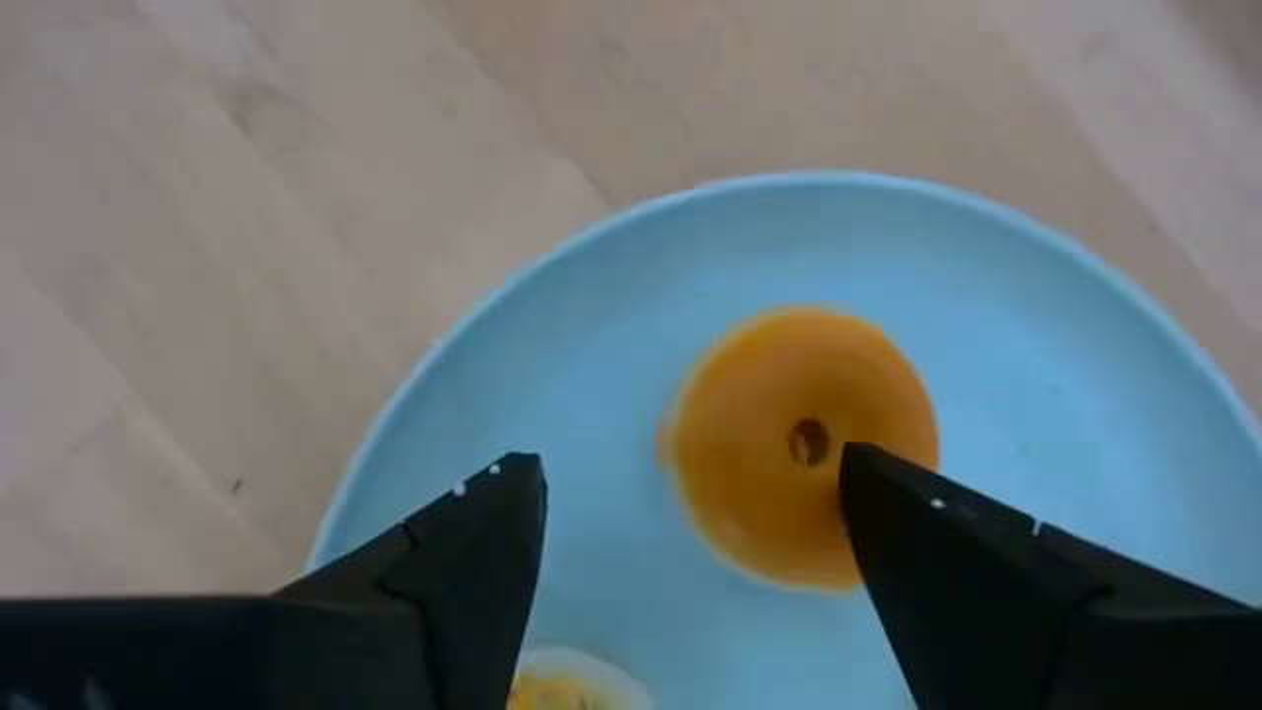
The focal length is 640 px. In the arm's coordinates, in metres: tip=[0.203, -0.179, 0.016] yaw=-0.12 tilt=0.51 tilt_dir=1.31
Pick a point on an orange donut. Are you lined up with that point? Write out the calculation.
Orange donut: at (801, 444)
Where the gripper would land: (691, 472)
Offset right in the image ≈ 0.019 m
Offset up in the image ≈ 0.005 m
Image right, in the arm's axes = (cos(yaw), sin(yaw)) = (cos(-0.12), sin(-0.12)) = (0.993, -0.120)
Image up, in the arm's axes = (-sin(yaw), cos(yaw)) = (0.120, 0.993)
Move = offset right · image right + offset up · image up = 0.019 · (0.993, -0.120) + 0.005 · (0.120, 0.993) = (0.019, 0.003) m
Goal = tip + move = (0.203, -0.179) + (0.019, 0.003) = (0.222, -0.176) m
Length of the move = √(0.019² + 0.003²) = 0.019 m
Lined up (within 0.02 m)? 0.019 < 0.02, so yes
